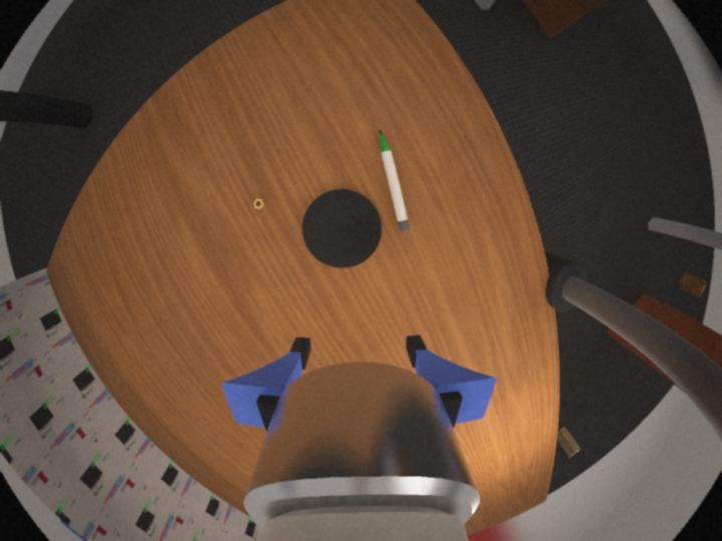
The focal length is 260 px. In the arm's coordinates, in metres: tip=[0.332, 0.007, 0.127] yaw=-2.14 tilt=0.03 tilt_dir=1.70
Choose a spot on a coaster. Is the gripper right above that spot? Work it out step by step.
Coaster: at (342, 228)
Going straight down, the gripper lands at: (360, 267)
Offset right in the image: about -0.022 m
Offset up in the image: about 0.053 m
Image right, in the arm's axes = (cos(yaw), sin(yaw)) = (cos(-2.14), sin(-2.14)) = (-0.539, -0.842)
Image up, in the arm's axes = (-sin(yaw), cos(yaw)) = (0.842, -0.539)
Move = offset right * image right + offset up * image up = -0.022 * (-0.539, -0.842) + 0.053 * (0.842, -0.539) = (0.056, -0.010) m
Goal = tip + move = (0.332, 0.007) + (0.056, -0.010) = (0.388, -0.003) m
Distance to move = sqrt(0.056^2 + (-0.010)^2) = 0.057 m
Lined up (within 0.02 m)? 0.057 >= 0.02, so no
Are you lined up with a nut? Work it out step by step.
Nut: at (262, 202)
Going straight down, the gripper lands at: (360, 267)
Offset right in the image: about -0.129 m
Offset up in the image: about 0.092 m
Image right, in the arm's axes = (cos(yaw), sin(yaw)) = (cos(-2.14), sin(-2.14)) = (-0.539, -0.842)
Image up, in the arm's axes = (-sin(yaw), cos(yaw)) = (0.842, -0.539)
Move = offset right * image right + offset up * image up = -0.129 * (-0.539, -0.842) + 0.092 * (0.842, -0.539) = (0.147, 0.059) m
Goal = tip + move = (0.332, 0.007) + (0.147, 0.059) = (0.479, 0.066) m
Distance to move = sqrt(0.147^2 + 0.059^2) = 0.158 m
Lined up (within 0.02 m)? 0.158 >= 0.02, so no
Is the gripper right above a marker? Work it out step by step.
Marker: at (394, 184)
Going straight down, the gripper lands at: (360, 267)
Offset right in the image: about 0.044 m
Offset up in the image: about 0.109 m
Image right, in the arm's axes = (cos(yaw), sin(yaw)) = (cos(-2.14), sin(-2.14)) = (-0.539, -0.842)
Image up, in the arm's axes = (-sin(yaw), cos(yaw)) = (0.842, -0.539)
Move = offset right * image right + offset up * image up = 0.044 * (-0.539, -0.842) + 0.109 * (0.842, -0.539) = (0.068, -0.096) m
Goal = tip + move = (0.332, 0.007) + (0.068, -0.096) = (0.400, -0.089) m
Distance to move = sqrt(0.068^2 + (-0.096)^2) = 0.118 m
Lined up (within 0.02 m)? 0.118 >= 0.02, so no
